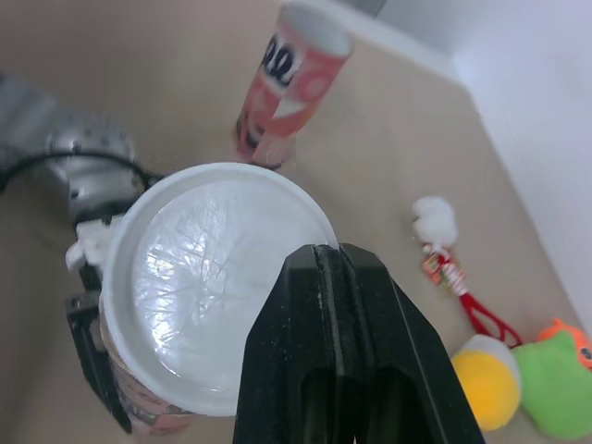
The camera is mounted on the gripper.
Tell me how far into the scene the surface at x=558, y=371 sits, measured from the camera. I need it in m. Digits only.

0.344

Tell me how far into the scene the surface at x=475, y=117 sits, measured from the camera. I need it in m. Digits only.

0.705

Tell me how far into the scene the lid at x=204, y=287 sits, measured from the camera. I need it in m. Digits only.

0.109

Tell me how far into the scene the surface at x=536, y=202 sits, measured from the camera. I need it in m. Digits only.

0.578

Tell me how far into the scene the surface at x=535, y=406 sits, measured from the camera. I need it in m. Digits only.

0.347

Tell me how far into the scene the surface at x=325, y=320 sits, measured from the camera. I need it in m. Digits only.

0.064

